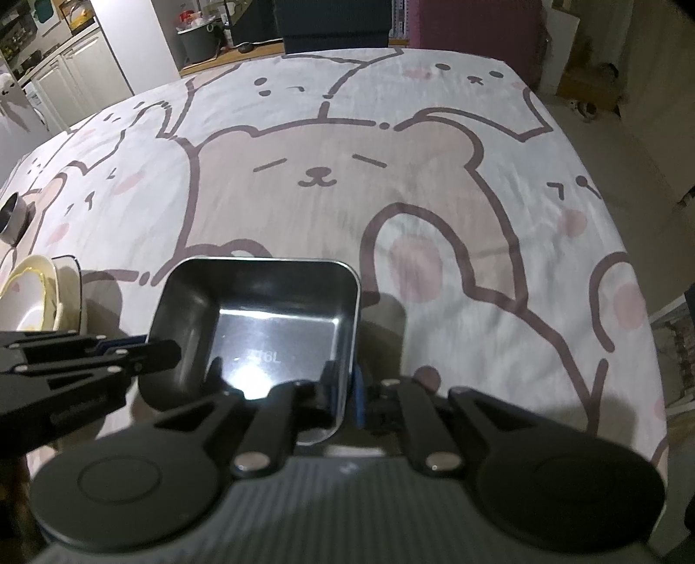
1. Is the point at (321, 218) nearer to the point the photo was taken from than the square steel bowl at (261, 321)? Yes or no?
No
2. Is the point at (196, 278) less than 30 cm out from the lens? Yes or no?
Yes
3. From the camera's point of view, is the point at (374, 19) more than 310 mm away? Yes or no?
Yes
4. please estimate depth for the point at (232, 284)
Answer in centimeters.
Roughly 20.2 cm
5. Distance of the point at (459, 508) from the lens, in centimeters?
Roughly 4.3 cm
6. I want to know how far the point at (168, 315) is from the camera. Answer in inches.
Roughly 7.2 in
